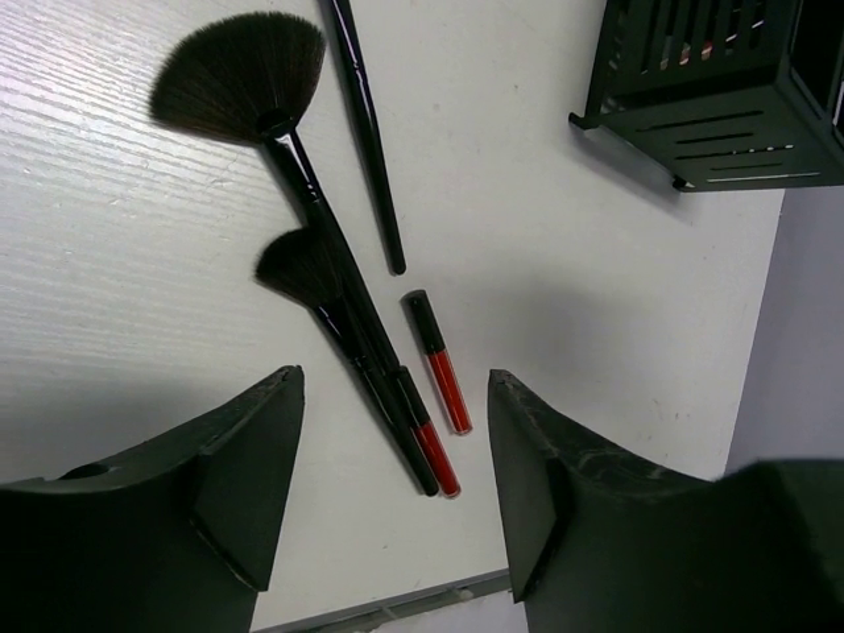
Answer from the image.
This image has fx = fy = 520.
The side of the gripper that the black cap seen at (429, 332) is on is the right.
The along-axis distance from the fingertips to the black fan brush seen at (239, 82) works out to 133 mm.
To grasp the black fan brush seen at (239, 82), the jaws have to slide left.
The camera is separated from the black cap seen at (429, 332) by 308 mm.
